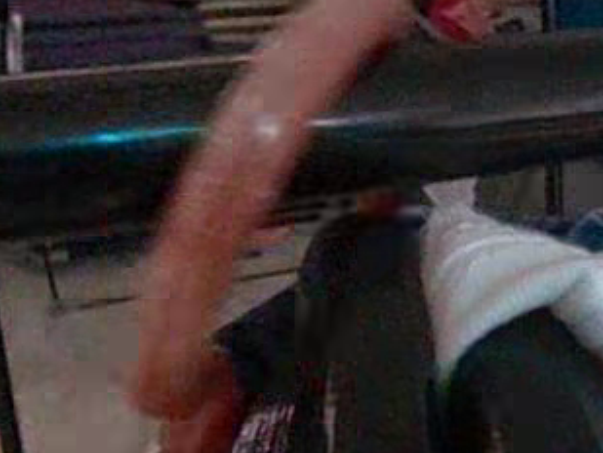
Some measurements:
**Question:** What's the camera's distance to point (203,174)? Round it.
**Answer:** 3 inches

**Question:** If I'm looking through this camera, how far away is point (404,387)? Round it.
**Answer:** 2 inches

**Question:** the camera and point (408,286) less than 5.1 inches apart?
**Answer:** yes

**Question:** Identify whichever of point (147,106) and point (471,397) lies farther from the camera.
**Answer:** point (147,106)

